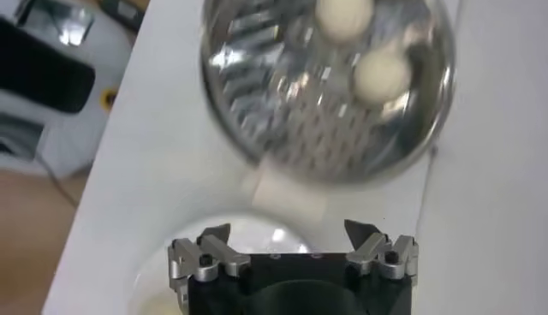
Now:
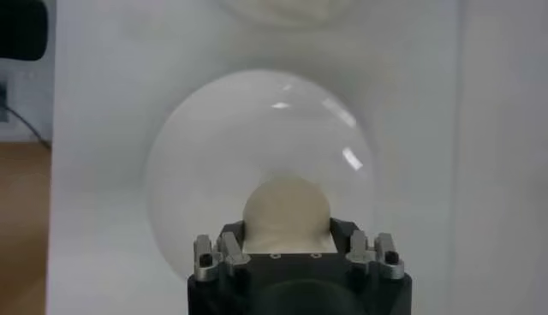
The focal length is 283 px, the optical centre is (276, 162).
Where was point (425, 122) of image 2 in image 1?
hidden
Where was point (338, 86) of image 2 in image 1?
[311, 228]
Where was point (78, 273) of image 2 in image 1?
out of view
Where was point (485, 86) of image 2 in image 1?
[440, 244]
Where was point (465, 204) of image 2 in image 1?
out of view
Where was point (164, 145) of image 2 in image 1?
[155, 260]
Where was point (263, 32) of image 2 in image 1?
[257, 176]
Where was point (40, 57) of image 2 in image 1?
[78, 112]
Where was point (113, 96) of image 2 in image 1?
[125, 210]
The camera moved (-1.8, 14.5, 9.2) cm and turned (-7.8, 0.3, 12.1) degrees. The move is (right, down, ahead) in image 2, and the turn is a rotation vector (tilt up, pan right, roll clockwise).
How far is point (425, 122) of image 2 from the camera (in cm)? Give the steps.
Match in image 1: hidden, so can't triangulate
Estimated depth ≈ 45.8 cm
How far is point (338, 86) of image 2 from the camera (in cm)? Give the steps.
Match in image 1: (311, 228)
Lens distortion: small
Without the rotation = (311, 228) rotated by (7.8, -0.3, -12.1) degrees = (318, 180)
Parallax in y = 180 - 86 = 94 px
Pixels from centre = 180 - 162 = 18 px
Depth = (focal length * move down - pixels from centre * move ahead) / parallax = (283 * 14.5 - 18 * 9.2) / 94 = (4103.5 - 165.6) / 94 = 3937.9 / 94 = 41.9 cm
